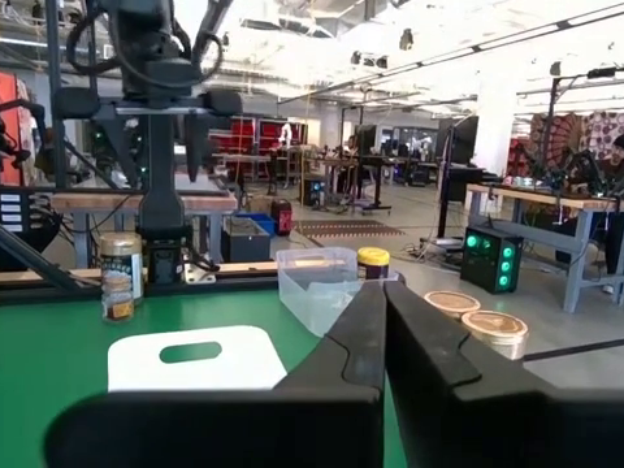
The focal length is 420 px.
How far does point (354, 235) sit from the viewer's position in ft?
16.012

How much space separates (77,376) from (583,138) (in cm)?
398.2

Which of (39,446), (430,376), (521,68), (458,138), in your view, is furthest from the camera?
(521,68)

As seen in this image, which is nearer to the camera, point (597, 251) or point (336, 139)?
point (597, 251)

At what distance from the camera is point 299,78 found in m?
5.520

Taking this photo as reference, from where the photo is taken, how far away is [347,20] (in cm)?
511.2

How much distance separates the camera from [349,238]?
472.2 centimetres

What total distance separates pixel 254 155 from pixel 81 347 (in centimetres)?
508.4

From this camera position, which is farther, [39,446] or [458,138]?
[458,138]

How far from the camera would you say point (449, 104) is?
5.501 metres

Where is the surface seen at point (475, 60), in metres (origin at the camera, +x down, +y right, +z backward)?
(-2.218, 2.087, -5.223)

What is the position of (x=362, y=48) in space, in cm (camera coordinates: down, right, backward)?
(-240.4, 65.5, -539.6)

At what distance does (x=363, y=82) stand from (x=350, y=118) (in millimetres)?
496

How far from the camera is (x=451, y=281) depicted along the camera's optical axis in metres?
3.576

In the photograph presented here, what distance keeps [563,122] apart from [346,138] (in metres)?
2.821

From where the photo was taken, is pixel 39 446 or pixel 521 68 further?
pixel 521 68

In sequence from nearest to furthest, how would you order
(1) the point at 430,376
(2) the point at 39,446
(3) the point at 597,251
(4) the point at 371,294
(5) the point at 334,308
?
(1) the point at 430,376
(4) the point at 371,294
(2) the point at 39,446
(5) the point at 334,308
(3) the point at 597,251

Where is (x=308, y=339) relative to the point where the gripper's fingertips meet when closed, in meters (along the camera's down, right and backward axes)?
(0.130, -0.020, -0.480)

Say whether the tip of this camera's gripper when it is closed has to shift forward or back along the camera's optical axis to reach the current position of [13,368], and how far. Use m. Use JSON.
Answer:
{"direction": "forward", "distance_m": 0.385}

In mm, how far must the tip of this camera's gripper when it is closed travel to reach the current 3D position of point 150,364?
360

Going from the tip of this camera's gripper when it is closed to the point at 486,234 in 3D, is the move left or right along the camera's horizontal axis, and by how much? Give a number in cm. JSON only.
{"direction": "right", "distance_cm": 144.5}

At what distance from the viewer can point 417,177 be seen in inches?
229.94

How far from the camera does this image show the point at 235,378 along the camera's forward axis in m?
0.414

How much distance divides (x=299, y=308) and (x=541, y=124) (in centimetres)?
374.1

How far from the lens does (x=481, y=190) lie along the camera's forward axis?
11.558ft

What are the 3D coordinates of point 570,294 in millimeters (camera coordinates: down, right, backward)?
(449, 1919, -3009)

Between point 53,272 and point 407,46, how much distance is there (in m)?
5.413
